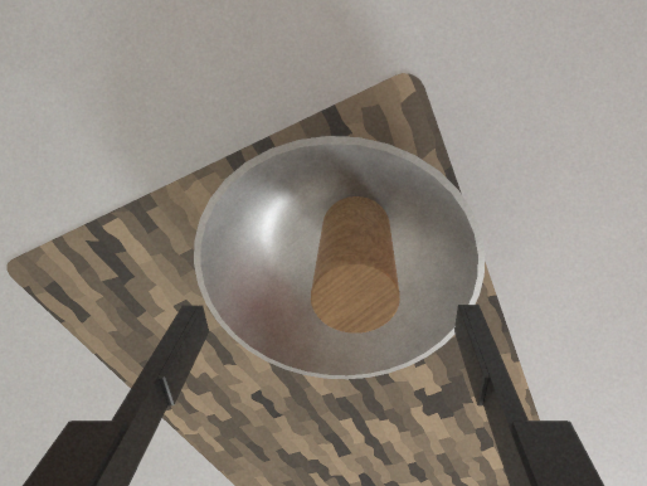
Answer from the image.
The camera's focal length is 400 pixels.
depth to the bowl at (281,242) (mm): 224
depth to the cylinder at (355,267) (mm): 153
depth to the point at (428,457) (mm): 320
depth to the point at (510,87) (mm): 179
